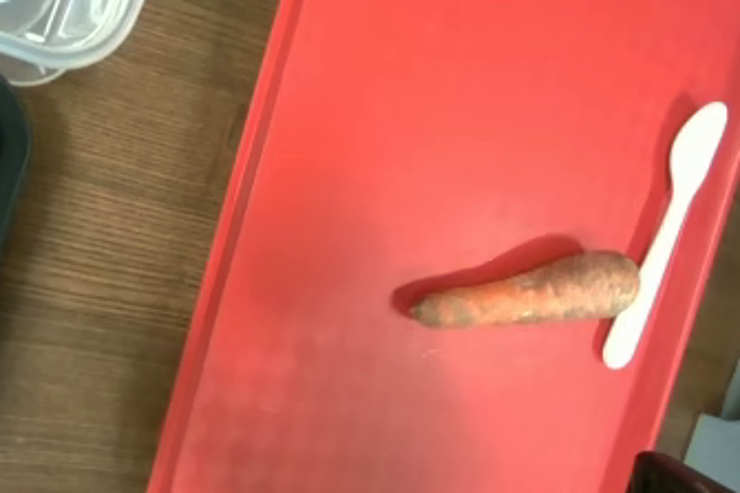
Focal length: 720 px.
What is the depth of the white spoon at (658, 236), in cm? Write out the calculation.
Actual size ≈ 15.7 cm
Edge pixels: (607, 364), (713, 102)
Size in the image = √((713 − 607)² + (364 − 102)²) = 283 px
Depth = focal length × actual size ÷ size in the image = 720 × 15.7 ÷ 283 = 39.9 cm
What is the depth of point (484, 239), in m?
0.361
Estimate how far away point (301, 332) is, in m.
0.329
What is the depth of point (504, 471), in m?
0.393
